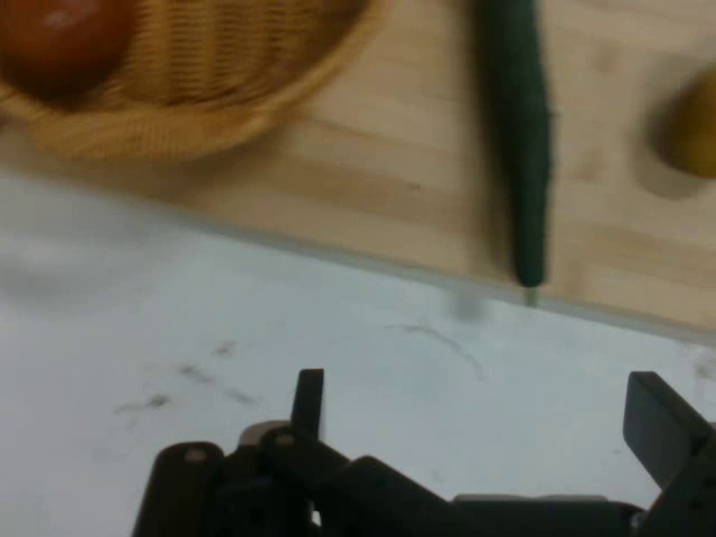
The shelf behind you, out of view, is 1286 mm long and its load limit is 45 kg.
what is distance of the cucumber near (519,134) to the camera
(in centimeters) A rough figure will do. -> 38 centimetres
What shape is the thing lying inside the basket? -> Round, like a ball
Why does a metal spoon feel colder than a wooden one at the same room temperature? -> Metal conducts heat away from your hand faster than wood does, so it feels colder.
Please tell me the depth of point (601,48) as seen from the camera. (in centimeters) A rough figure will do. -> 42 centimetres
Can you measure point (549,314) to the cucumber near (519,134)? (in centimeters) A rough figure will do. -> 10 centimetres
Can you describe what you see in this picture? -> I see a wooden board on a scuffed white surface, with a long dark green object, a wicker basket holding a round reddish object, and part of a yellowish object at the right, while my dark gripper shows along the bottom edge.
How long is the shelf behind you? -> The shelf behind me is 1286 mm long.
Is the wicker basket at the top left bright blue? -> No, the wicker basket is a tan, golden-brown colour.
